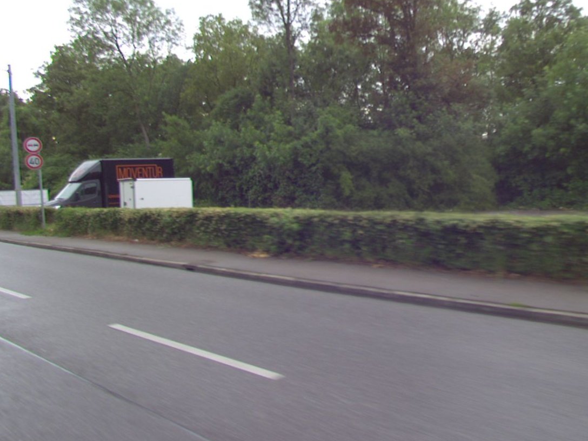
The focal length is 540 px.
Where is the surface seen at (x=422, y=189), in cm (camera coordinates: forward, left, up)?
(2498, -610, 143)

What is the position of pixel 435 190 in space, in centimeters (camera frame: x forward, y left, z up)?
(2441, -657, 133)

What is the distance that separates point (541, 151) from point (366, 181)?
8585 mm

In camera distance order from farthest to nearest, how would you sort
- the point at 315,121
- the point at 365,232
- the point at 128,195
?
the point at 315,121 > the point at 128,195 > the point at 365,232

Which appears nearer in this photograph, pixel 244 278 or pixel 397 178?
pixel 244 278

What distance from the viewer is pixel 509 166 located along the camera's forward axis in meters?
27.8

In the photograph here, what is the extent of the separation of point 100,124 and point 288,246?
55510 millimetres

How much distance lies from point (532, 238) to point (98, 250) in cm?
1197

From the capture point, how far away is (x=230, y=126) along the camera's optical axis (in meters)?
38.1

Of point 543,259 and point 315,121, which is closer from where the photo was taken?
point 543,259

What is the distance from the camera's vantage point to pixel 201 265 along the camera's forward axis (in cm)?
1154

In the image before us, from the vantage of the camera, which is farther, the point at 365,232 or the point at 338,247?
the point at 338,247

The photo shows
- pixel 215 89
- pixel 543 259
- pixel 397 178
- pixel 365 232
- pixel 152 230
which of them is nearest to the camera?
pixel 543 259

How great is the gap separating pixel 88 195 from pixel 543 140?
69.9 feet

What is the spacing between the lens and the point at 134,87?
148 ft

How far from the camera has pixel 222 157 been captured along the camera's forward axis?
1371 inches

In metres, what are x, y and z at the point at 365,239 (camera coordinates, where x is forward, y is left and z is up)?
(9.97, -1.33, -0.34)

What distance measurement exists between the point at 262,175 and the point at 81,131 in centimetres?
2807

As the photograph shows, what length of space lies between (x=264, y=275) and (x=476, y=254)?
3.73 metres

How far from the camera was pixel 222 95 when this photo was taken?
44.5 m

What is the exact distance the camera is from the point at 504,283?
7606 mm

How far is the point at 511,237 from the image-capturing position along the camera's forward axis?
25.6ft

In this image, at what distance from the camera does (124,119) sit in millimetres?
53349
